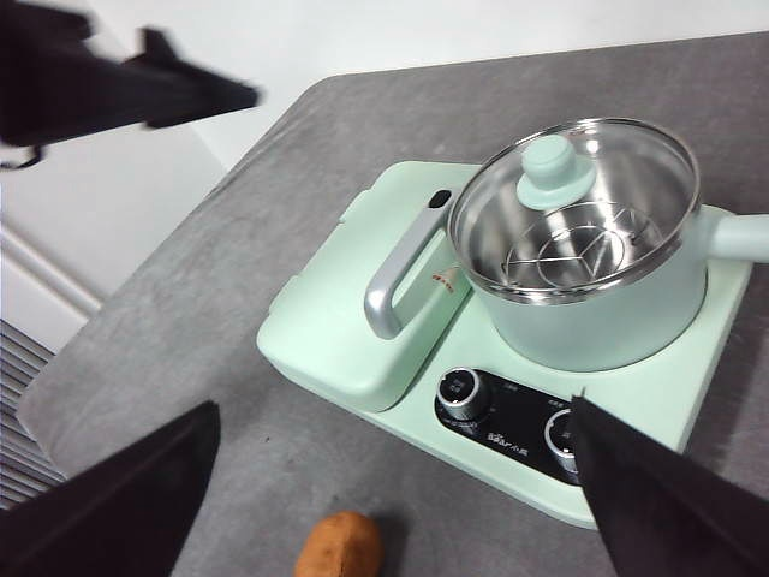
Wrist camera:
Prompt: If the image were cropped to keep only x < width / 2, would the lid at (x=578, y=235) be cut out?
Response: yes

Prompt: To line up the gripper with the lid, which way, right or left, should the gripper be moved in the camera's view?
Response: right

Prompt: If the image were rotated a full 360 degrees, which side would the mint-green knob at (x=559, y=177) be on, right or left?
Response: right

